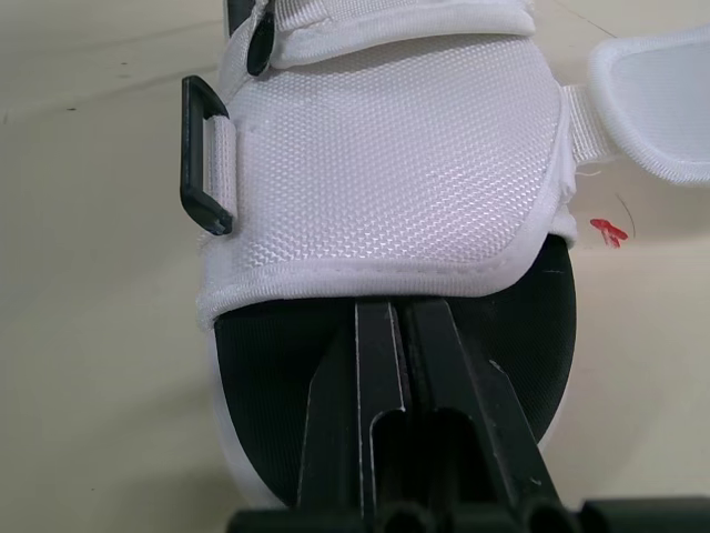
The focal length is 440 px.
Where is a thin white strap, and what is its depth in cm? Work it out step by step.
Pixel: (595, 147)
Endpoints: (586, 89), (598, 162)
Apparent size = √((598 − 586)² + (162 − 89)²) = 74 px
Actual size ≈ 1.8 cm
Depth = focal length × actual size / apparent size = 440 × 1.8 / 74 = 10.7 cm
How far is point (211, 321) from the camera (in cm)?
9.4
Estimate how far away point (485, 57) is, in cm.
10.7
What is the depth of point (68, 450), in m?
0.088
